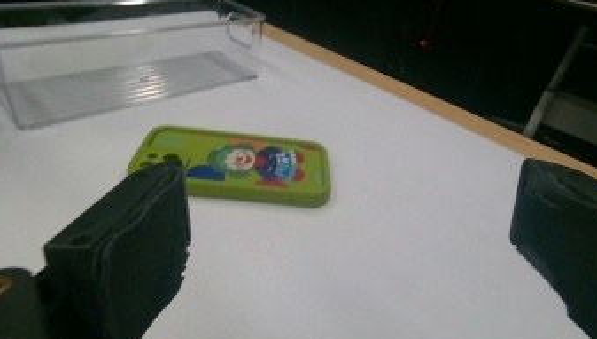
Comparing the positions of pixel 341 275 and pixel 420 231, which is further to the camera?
pixel 420 231

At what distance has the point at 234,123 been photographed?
0.381 meters

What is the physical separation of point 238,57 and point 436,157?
24.7 centimetres

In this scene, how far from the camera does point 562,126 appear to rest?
1.519 m

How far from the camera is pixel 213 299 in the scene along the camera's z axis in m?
0.222

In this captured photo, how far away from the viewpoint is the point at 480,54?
1.632 meters

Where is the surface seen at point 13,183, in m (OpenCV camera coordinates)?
(-0.198, 0.010, 0.276)

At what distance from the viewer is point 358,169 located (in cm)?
34.4

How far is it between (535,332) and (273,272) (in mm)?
163

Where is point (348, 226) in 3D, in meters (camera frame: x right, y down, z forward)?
(0.037, 0.041, 0.284)

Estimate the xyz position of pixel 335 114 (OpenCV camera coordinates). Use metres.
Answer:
(0.041, -0.061, 0.422)

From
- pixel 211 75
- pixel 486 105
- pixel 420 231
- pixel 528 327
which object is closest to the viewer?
pixel 528 327

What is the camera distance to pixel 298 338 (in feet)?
0.687

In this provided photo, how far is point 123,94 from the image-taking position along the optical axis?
37.7cm

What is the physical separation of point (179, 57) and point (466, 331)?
0.345 m

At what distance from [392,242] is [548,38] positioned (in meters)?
1.568

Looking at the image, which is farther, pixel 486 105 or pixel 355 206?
pixel 486 105

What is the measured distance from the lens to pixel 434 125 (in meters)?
0.435

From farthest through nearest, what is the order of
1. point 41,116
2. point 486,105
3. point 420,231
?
1. point 486,105
2. point 41,116
3. point 420,231

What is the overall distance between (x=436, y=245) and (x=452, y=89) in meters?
1.733

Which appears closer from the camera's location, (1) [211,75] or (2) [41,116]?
(2) [41,116]

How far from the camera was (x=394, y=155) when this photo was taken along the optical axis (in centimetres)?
37.0

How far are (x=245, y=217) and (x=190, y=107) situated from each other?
0.555ft
